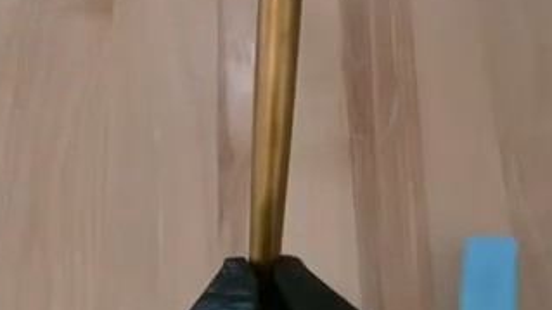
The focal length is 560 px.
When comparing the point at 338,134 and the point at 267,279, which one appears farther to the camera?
the point at 338,134

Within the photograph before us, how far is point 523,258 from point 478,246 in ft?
0.044

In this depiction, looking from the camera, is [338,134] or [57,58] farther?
[57,58]

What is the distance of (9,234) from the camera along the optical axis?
210mm

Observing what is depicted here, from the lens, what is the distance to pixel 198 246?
194 millimetres

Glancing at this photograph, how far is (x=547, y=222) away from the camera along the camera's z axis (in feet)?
0.583

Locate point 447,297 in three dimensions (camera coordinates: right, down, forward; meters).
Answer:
(0.051, 0.043, 0.175)

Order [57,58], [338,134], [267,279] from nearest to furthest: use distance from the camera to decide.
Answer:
[267,279]
[338,134]
[57,58]

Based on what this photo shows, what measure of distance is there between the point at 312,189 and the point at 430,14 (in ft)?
0.245

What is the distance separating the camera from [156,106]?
0.217 m

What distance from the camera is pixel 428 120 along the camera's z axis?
0.196m

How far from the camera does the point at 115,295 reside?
19.3 cm

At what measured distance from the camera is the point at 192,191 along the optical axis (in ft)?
0.663

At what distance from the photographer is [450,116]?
19.4cm

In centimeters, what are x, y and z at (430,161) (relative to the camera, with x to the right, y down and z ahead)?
(4.9, 0.3, 19.1)

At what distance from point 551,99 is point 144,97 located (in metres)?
0.141

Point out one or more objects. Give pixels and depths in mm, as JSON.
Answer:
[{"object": "bowl", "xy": [267, 251], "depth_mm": 96}]

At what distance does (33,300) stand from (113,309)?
0.111 feet
